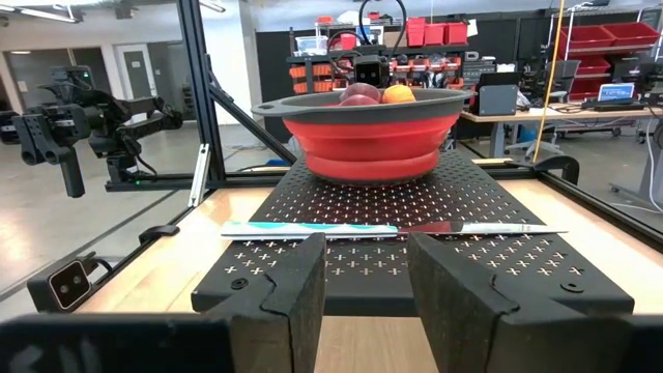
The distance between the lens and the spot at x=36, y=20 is 4.6 m.
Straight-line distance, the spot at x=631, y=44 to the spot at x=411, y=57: 3.8 m.
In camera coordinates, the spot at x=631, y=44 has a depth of 4.1 m.
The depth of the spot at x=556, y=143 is 4.4 m.
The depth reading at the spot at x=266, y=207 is 0.3 m.
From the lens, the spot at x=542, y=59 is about 4.3 m away.
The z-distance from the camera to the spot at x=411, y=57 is 2.2 m.
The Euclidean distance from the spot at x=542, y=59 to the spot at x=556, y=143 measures 1.1 m.
